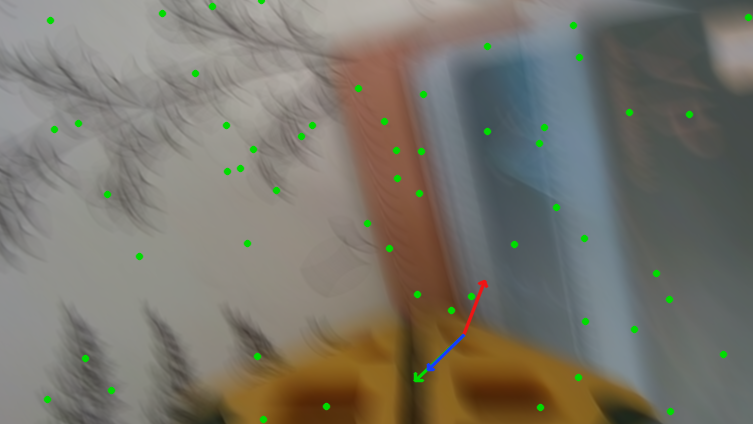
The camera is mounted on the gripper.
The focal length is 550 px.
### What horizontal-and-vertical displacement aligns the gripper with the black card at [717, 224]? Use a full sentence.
To center the black card at [717, 224] on the tool axis, the gripper moves 5 cm right and 2 cm up.

